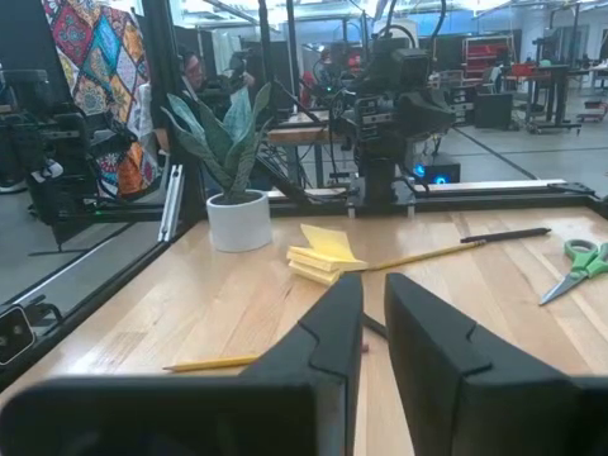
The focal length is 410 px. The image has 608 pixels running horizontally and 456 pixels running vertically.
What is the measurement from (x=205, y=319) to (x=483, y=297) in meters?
0.311

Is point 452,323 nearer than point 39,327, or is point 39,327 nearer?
point 452,323

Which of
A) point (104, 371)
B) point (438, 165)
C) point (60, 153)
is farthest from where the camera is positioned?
point (438, 165)

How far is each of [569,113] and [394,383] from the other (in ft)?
18.987

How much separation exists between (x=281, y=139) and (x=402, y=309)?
1888 millimetres

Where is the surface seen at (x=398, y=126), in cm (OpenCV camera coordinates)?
(13.3, -14.3, 56.7)

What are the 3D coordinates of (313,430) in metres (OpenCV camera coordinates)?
(0.001, 0.018, 0.036)

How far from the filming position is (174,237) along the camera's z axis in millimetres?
737

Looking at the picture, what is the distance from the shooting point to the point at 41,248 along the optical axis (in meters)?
2.994

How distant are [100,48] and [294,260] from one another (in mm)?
3518

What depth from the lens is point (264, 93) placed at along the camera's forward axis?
0.579 meters

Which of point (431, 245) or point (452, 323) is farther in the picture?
point (431, 245)

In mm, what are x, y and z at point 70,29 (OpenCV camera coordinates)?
(-1659, -1415, 3054)

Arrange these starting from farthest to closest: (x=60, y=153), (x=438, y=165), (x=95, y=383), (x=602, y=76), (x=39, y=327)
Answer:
(x=602, y=76), (x=438, y=165), (x=60, y=153), (x=39, y=327), (x=95, y=383)

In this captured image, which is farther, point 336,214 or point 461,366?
point 336,214

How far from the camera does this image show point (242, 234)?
0.632 metres

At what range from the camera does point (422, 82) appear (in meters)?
0.573

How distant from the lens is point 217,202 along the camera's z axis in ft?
2.158

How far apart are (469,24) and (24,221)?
4.874 m

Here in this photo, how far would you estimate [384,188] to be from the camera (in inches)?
29.07

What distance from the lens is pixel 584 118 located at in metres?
4.880

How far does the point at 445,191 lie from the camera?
789 millimetres

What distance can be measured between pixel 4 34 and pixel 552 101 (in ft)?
17.298
